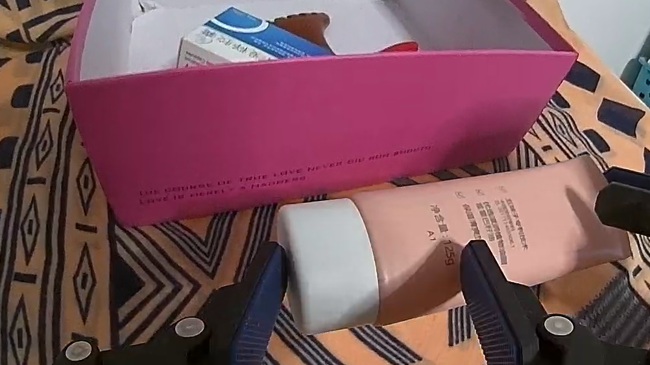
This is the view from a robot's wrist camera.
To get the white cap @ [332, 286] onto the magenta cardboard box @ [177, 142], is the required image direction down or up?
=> Up.
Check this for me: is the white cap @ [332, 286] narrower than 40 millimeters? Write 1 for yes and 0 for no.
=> 1
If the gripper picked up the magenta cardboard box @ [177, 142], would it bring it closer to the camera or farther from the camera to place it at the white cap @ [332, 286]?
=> Closer.
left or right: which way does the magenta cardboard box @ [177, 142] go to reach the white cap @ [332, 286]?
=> Right.
